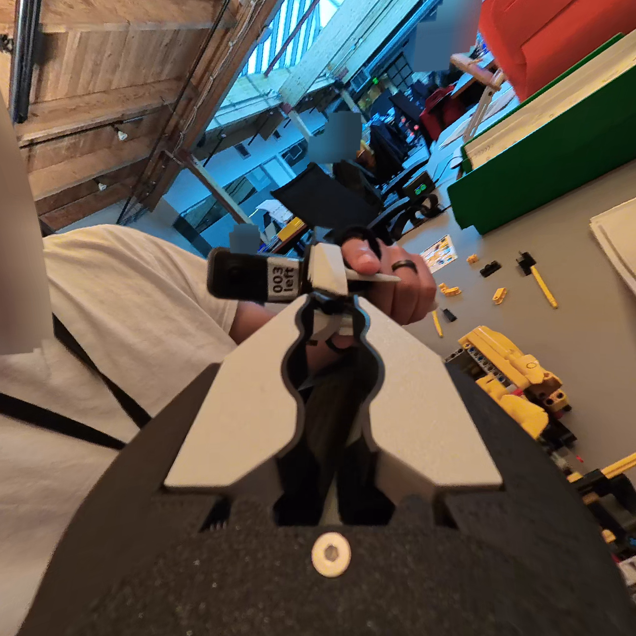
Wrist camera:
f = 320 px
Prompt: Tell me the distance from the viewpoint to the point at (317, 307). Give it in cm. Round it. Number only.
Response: 16

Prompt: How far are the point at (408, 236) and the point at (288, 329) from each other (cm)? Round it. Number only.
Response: 74

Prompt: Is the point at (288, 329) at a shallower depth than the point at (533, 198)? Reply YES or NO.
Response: YES.

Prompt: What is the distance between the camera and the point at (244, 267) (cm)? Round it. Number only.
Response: 29

